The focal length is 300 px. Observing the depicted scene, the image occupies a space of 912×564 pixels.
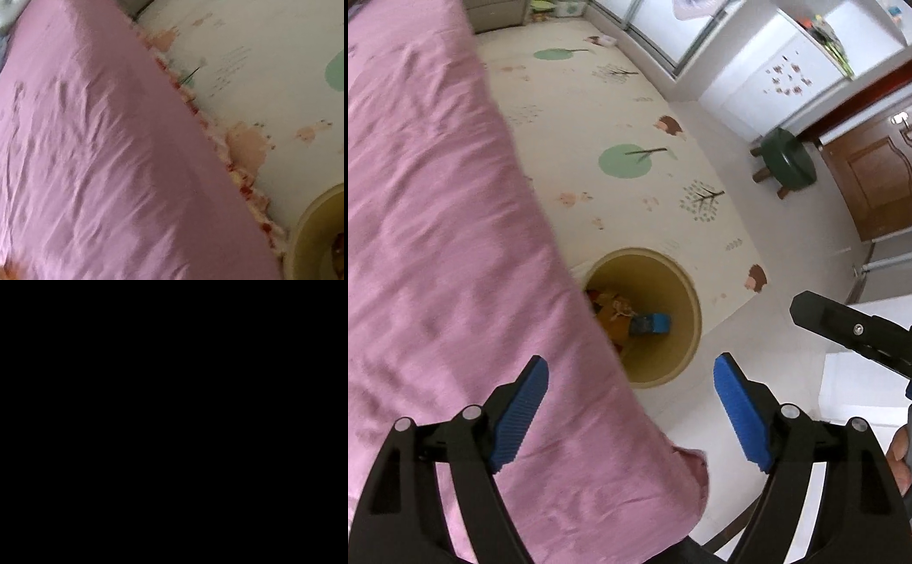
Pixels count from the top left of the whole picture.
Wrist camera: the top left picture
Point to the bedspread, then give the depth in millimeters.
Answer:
(98,165), 436 millimeters

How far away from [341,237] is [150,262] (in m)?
0.498

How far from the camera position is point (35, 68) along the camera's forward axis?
0.854 m

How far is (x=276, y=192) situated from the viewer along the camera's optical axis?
30.43 inches

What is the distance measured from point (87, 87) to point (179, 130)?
0.197 meters

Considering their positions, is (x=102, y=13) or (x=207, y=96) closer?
(x=102, y=13)

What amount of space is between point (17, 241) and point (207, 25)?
3.555 feet

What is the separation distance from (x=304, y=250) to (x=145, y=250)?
12.92 inches

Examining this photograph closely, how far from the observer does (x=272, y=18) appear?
1038mm

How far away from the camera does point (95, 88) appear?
0.547 metres

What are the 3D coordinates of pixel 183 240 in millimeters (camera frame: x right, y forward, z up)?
(12, 311, -108)

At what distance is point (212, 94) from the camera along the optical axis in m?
1.048

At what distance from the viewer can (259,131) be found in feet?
2.886

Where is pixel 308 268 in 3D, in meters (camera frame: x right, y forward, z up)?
(0.276, 0.521, -0.251)

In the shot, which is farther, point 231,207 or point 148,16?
point 148,16

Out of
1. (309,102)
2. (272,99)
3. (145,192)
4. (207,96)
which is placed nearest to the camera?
(145,192)

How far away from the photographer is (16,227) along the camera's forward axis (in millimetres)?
558

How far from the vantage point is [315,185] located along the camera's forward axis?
712 millimetres
